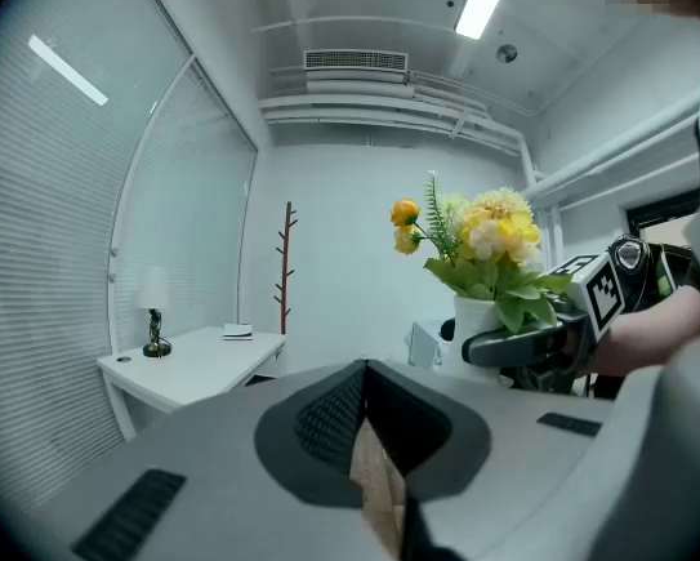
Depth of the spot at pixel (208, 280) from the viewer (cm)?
97.2 centimeters
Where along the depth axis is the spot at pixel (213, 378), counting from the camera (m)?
0.461 meters
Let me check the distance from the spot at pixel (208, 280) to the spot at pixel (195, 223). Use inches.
12.8 inches
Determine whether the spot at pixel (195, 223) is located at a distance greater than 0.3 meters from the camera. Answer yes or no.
yes
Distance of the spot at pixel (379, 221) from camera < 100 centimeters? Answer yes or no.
no
